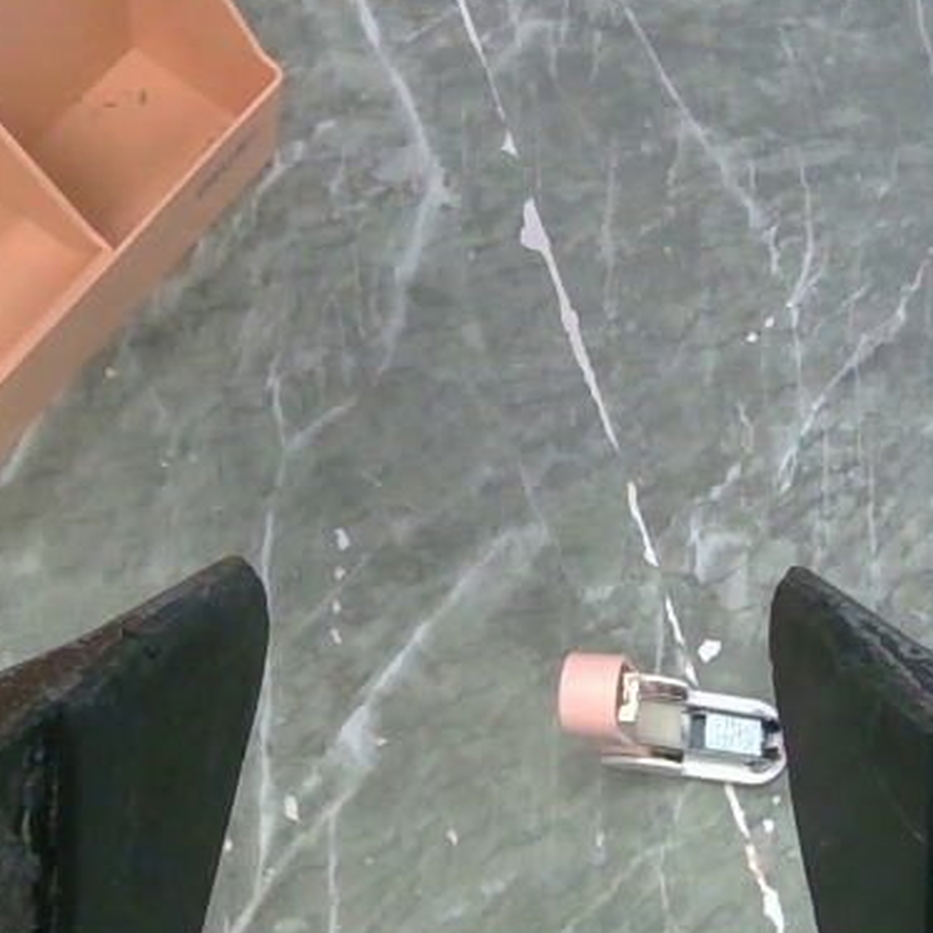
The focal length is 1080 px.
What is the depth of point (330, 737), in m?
0.325
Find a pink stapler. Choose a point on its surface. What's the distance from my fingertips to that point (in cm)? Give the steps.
Where the fingertips would meet: at (514, 580), depth: about 14.9 cm
Pink stapler: at (674, 732), depth: about 33.6 cm
Forward = object depth - fingertip depth = 33.6 - 14.9 = 18.7 cm
Right of the fingertips: about 4.2 cm
Down from the fingertips: about 7.0 cm
Distance = sqrt(forward^2 + right^2 + down^2) = sqrt(18.7^2 + 4.2^2 + 7.0^2) = 20.4 cm
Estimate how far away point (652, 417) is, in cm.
39.0
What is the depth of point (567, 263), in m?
0.400
